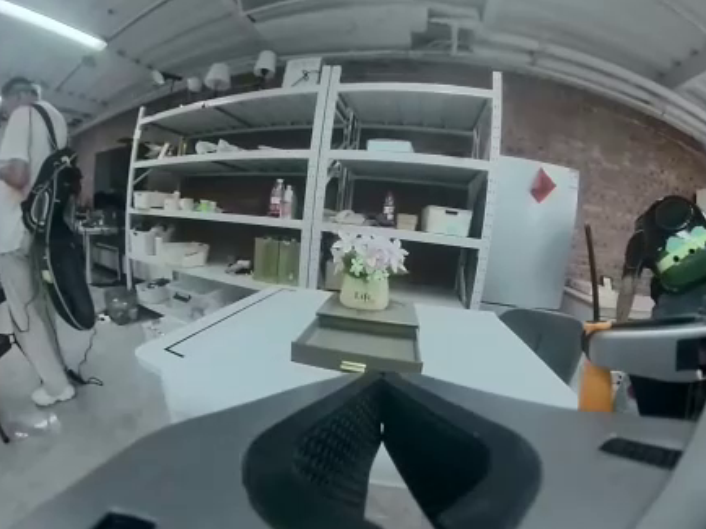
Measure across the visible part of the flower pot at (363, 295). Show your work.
True size ≈ 11.6 cm
Edge pixels: (341, 290), (388, 296)
Size in the image = √((388 − 341)² + (296 − 290)²) = 47 px
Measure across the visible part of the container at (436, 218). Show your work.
True size ≈ 26.8 cm
Edge pixels: (421, 217), (469, 224)
Size in the image = √((469 − 421)² + (224 − 217)²) = 49 px
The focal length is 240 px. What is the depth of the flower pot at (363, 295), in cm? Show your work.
Distance = focal length × true size / size in the image = 240 × 11.6 / 47 = 59.2 cm
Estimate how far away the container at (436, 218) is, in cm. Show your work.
Distance = focal length × true size / size in the image = 240 × 26.8 / 49 = 131.3 cm
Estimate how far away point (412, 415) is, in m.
0.080
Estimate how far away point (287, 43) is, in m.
1.647
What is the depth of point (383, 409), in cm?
9.8
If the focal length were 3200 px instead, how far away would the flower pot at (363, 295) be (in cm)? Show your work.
Distance = focal length × true size / size in the image = 3200 × 11.6 / 47 = 789.8 cm
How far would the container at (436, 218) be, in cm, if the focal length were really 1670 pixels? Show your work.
Distance = focal length × true size / size in the image = 1670 × 26.8 / 49 = 913.4 cm
